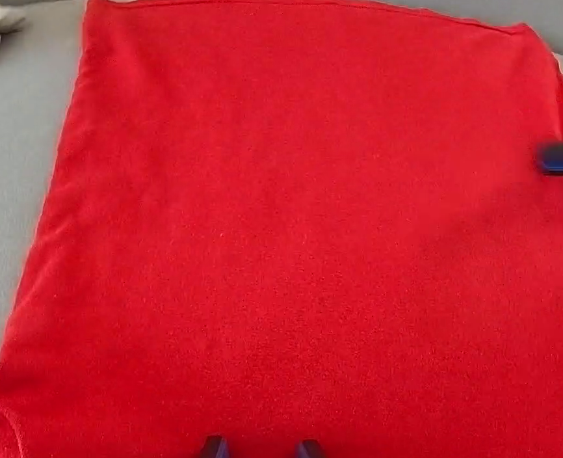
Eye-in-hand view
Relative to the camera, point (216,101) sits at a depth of 28.9 centimetres.
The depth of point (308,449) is 12.5 centimetres.
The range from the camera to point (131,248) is 21.0 centimetres.
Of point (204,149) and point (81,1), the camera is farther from point (81,1).
